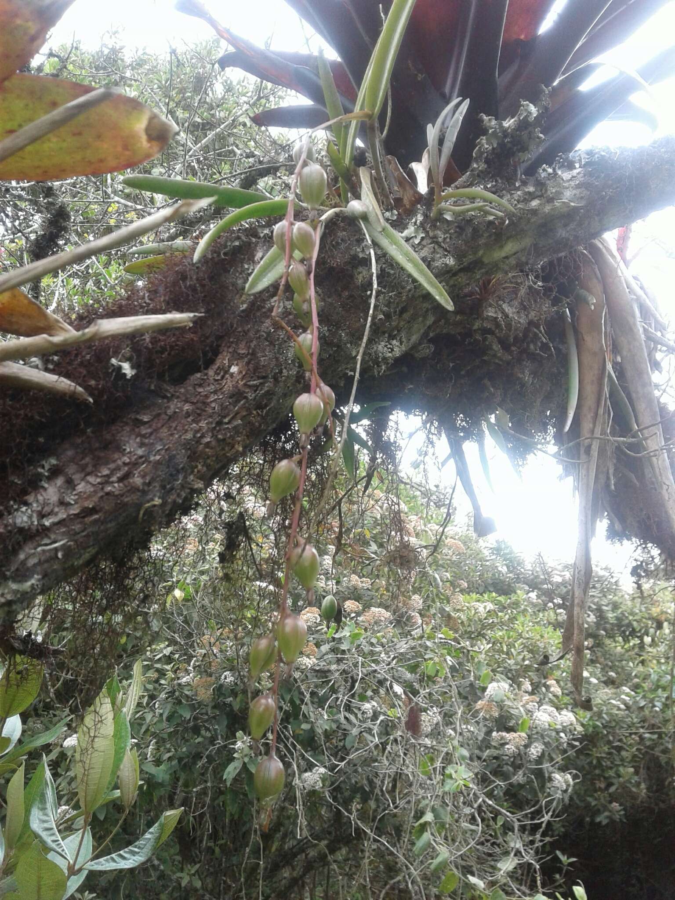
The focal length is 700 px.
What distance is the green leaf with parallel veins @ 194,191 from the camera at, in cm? 37.9 centimetres.
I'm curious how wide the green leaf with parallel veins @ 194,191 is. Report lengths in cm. 0.9 centimetres.
